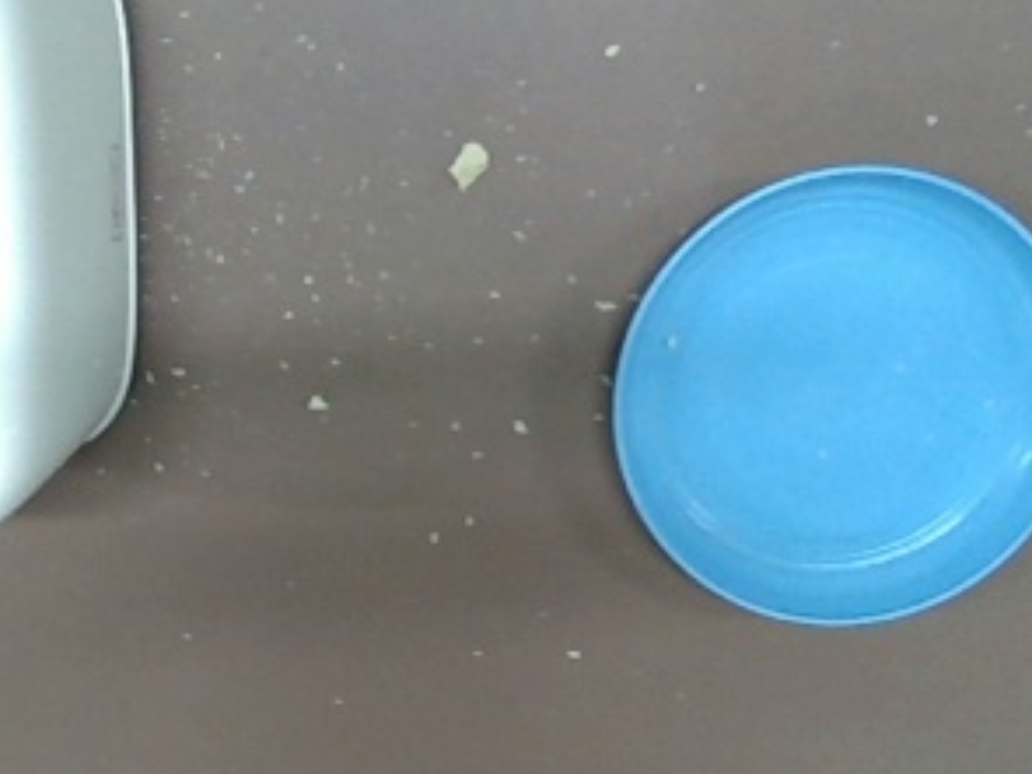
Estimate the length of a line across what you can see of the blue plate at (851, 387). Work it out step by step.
True size ≈ 19.7 cm
Edge pixels: (850, 169), (850, 621)
Size in the image = 621 - 169 = 452 px
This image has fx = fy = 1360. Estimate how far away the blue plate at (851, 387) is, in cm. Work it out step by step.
Distance from the camera = focal length * true size / size in the image = 1360 * 19.7 / 452 = 59.3 cm
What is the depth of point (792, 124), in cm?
56.7
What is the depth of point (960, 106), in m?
0.565
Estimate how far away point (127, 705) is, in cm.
62.8
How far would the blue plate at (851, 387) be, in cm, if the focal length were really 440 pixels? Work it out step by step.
Distance from the camera = focal length * true size / size in the image = 440 * 19.7 / 452 = 19.2 cm
